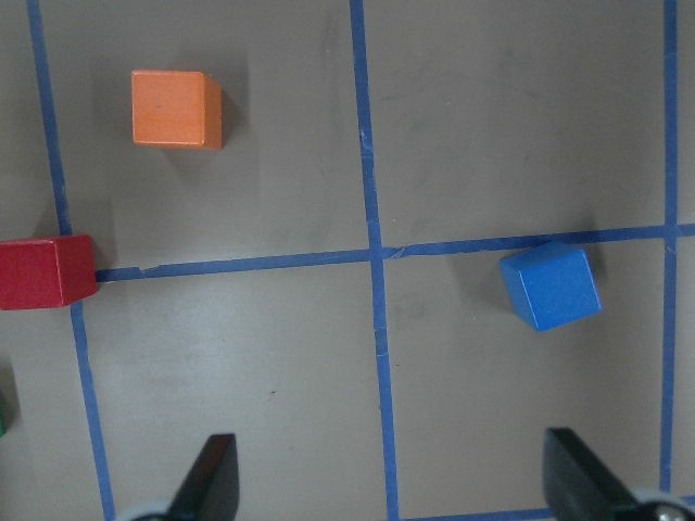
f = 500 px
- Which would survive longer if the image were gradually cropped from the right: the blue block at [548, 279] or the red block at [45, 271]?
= the red block
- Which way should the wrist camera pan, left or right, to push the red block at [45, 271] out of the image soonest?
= right
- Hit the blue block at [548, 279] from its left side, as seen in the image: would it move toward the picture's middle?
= no
